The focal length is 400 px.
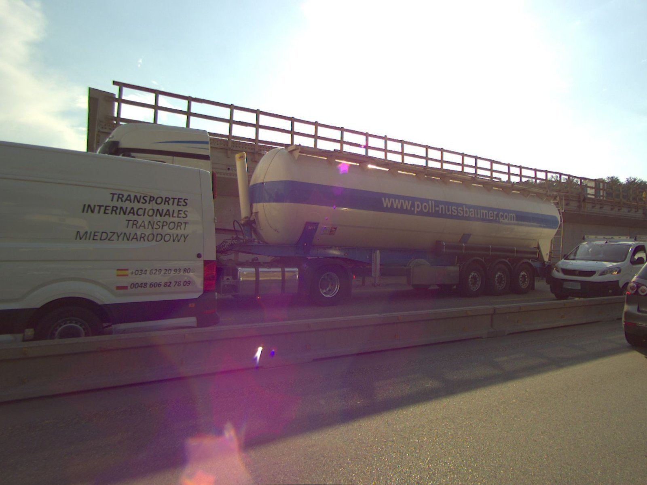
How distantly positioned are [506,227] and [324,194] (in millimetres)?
7357

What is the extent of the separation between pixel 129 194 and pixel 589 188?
40.1 meters

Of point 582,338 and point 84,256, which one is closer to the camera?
point 84,256

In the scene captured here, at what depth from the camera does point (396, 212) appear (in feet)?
36.0

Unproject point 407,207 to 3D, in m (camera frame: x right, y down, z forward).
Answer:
(2.33, -0.93, 11.17)

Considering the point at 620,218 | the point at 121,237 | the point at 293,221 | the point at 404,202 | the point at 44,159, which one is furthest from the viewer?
the point at 620,218

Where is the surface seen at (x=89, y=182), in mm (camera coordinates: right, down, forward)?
(-2831, -701, 4759)

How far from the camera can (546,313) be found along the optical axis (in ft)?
26.5

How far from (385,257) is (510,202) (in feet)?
17.8

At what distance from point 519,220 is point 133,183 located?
12813 mm

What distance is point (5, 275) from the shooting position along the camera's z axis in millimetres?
4252

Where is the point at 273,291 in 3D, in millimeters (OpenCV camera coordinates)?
(-1174, 1098, 9206)

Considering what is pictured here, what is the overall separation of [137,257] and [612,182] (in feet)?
119

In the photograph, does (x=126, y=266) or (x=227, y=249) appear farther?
(x=227, y=249)

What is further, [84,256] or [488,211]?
[488,211]

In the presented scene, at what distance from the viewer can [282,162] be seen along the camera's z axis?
32.1 feet

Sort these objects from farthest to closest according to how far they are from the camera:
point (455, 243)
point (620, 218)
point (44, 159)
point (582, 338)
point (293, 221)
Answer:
point (620, 218)
point (455, 243)
point (293, 221)
point (582, 338)
point (44, 159)

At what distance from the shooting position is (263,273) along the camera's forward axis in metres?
9.13

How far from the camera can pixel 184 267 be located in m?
5.27

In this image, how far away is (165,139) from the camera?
779cm

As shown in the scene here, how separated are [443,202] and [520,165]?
53.4 feet

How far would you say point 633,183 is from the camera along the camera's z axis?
32.8 m

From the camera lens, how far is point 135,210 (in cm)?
500
